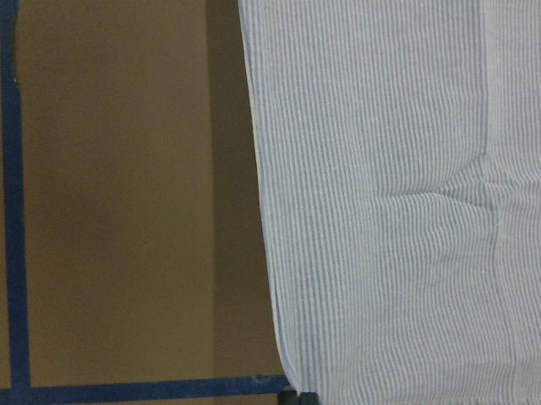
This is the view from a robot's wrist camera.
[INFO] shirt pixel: (379, 210)
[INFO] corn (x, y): not found
